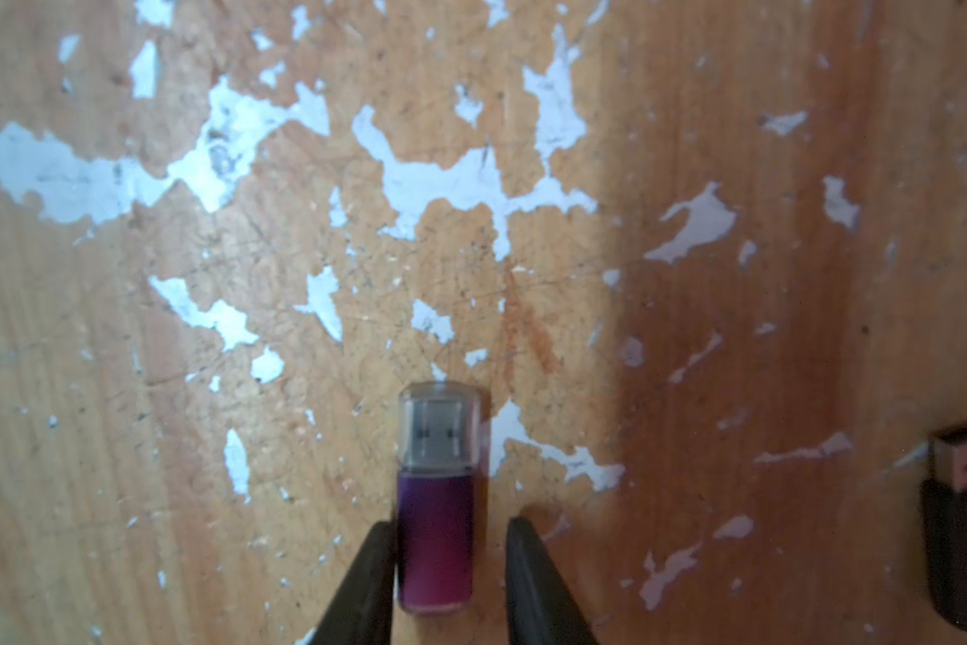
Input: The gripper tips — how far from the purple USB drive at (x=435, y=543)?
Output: 0.2 in.
